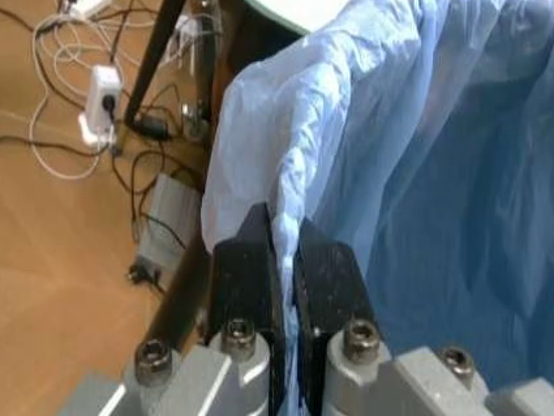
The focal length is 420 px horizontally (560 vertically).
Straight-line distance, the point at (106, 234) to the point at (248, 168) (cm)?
Best guess: 101.1 centimeters.

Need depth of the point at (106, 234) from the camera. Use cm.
Looks like 104.8 centimeters.

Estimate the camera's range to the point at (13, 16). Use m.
Roughly 1.306 meters from the viewpoint.

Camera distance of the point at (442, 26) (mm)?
It's 164 millimeters away.

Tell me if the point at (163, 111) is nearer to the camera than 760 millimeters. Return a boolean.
false

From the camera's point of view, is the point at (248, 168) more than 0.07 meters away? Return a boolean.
true

